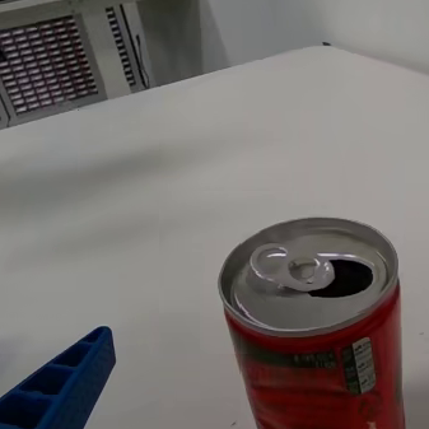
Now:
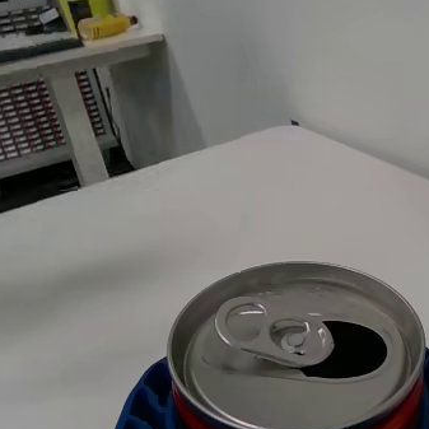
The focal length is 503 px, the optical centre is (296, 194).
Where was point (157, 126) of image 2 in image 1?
[186, 69]
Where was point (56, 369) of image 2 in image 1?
[85, 237]
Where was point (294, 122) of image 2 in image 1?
[326, 43]
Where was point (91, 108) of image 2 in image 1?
[121, 57]
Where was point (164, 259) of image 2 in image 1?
[192, 151]
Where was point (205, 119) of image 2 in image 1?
[235, 53]
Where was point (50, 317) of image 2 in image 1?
[79, 197]
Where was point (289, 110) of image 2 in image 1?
[321, 32]
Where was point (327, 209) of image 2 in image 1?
[358, 110]
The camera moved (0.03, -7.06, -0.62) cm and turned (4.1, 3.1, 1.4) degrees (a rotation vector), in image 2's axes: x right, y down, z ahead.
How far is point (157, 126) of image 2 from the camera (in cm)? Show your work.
Same point in image 1: (186, 69)
Lens distortion: small
Without the rotation = (186, 69) rotated by (-4.1, -3.1, -1.4) degrees = (156, 108)
Shift in y = 108 - 126 = -18 px
Pixels from centre = 108 - 194 = -86 px
Depth = (focal length * move down - pixels from centre * move ahead) / shift = (503 * (-7.06) - (-86) * (-0.62)) / (-18) = (-3551.18 - 53.32) / (-18) = -3604.5 / (-18) = 200.2 cm
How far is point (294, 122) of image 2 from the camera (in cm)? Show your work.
Same point in image 1: (326, 43)
Lens distortion: small
Without the rotation = (326, 43) rotated by (-4.1, -3.1, -1.4) degrees = (295, 81)
Shift in y = 81 - 122 = -41 px
Pixels from centre = 81 - 194 = -113 px
Depth = (focal length * move down - pixels from centre * move ahead) / shift = (503 * (-7.06) - (-113) * (-0.62)) / (-41) = (-3551.18 - 70.06) / (-41) = -3621.24 / (-41) = 88.3 cm
